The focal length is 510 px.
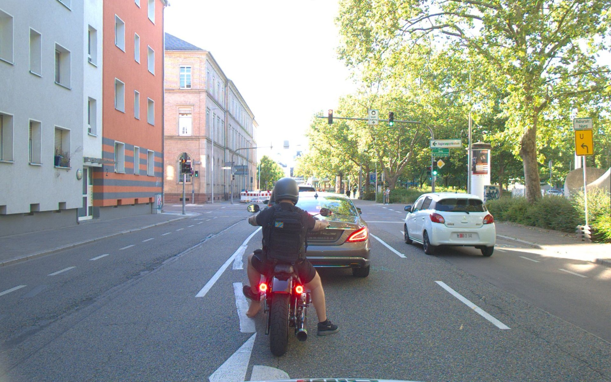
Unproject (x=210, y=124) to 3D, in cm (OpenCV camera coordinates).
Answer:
(-995, -599, 5129)

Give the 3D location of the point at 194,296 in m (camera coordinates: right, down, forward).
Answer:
(-1.67, 1.48, 7.37)

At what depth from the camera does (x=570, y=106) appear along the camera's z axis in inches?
879

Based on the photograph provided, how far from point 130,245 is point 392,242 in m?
7.34

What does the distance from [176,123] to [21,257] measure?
125ft

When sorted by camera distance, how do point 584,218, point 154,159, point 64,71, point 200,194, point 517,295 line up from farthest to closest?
point 200,194
point 154,159
point 64,71
point 584,218
point 517,295

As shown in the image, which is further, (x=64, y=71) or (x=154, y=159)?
(x=154, y=159)

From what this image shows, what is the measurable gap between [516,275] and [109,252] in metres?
9.34

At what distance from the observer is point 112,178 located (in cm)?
2301

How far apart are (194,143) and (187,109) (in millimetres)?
3038

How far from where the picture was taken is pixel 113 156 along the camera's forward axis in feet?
75.6

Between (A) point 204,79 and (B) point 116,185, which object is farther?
(A) point 204,79

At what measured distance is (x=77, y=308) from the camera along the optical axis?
6.87 m

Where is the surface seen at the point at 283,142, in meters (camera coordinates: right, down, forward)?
(-2.77, -4.38, 52.08)

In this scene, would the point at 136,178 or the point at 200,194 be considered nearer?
the point at 136,178

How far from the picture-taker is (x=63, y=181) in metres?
18.1

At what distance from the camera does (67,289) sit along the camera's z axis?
8054 millimetres

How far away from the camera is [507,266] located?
10573mm

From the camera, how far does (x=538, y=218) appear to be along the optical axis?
19.2 m

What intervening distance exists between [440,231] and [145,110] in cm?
2061

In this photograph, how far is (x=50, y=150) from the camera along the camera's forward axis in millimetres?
17238

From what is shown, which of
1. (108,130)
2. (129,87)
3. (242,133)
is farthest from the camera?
(242,133)

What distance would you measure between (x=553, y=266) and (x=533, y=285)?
258 centimetres
